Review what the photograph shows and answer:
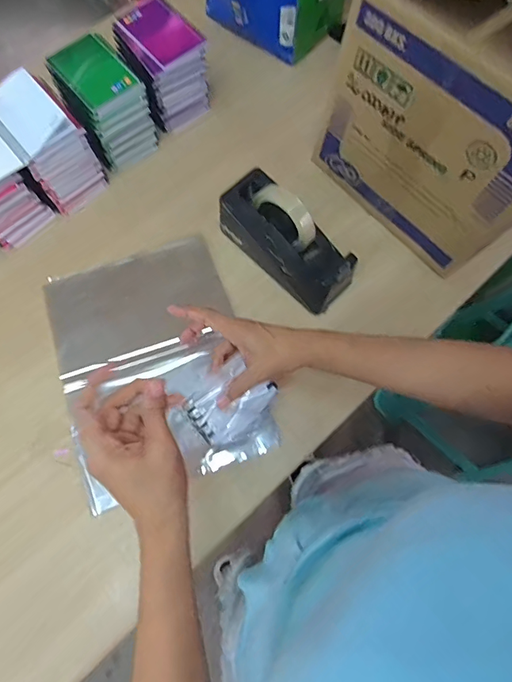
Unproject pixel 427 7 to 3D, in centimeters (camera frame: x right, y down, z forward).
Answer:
(16.4, -32.3, 40.4)

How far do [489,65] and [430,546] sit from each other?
408 millimetres

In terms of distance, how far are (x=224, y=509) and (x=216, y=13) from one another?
2.881 feet

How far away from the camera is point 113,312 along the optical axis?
1.966 ft

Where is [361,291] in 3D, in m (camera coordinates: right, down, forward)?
(0.178, -0.090, 0.762)

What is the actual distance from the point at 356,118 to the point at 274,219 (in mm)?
171

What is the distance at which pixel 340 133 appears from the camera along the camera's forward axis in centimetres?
60.4

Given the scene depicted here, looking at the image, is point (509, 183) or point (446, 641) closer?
point (446, 641)

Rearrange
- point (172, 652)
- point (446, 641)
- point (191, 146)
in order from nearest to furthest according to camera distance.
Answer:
point (446, 641), point (172, 652), point (191, 146)

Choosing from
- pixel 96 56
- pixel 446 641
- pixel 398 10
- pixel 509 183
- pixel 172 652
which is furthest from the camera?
pixel 96 56

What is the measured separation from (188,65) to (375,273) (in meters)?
0.446

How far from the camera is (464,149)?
480mm

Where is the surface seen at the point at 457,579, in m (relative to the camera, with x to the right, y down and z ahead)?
(0.094, 0.111, 0.231)

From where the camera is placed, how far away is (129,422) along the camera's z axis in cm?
36.0

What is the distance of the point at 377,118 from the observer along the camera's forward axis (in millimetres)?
537

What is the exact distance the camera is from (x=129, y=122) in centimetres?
61.9

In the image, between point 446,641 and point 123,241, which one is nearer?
point 446,641

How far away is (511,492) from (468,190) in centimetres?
37.8

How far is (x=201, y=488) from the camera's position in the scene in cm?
60.5

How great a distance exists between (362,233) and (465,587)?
1.875 ft

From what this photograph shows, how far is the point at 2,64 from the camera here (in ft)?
6.423

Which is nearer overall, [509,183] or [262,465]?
[509,183]

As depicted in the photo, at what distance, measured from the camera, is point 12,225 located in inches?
24.19
